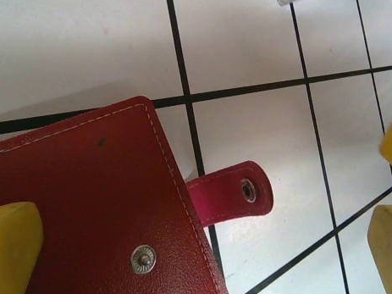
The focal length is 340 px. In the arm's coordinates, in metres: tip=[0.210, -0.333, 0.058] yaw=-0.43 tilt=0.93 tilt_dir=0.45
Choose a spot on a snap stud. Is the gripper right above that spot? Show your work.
Snap stud: pixel (144, 260)
Spot straight below the gripper: (151, 211)
Offset right in the image ≈ -0.002 m
Offset up in the image ≈ -0.016 m
Image right, in the arm's axes = (cos(yaw), sin(yaw)) = (cos(-0.43), sin(-0.43)) = (0.909, -0.417)
Image up, in the arm's axes = (-sin(yaw), cos(yaw)) = (0.417, 0.909)
Move = offset right × image right + offset up × image up = -0.002 × (0.909, -0.417) + (-0.016) × (0.417, 0.909) = (-0.008, -0.014) m
New position = tip + move = (0.210, -0.333) + (-0.008, -0.014) = (0.202, -0.347) m
Distance to move = √((-0.008)² + (-0.014)²) = 0.016 m
Lined up (within 0.02 m)? 0.016 < 0.02, so yes
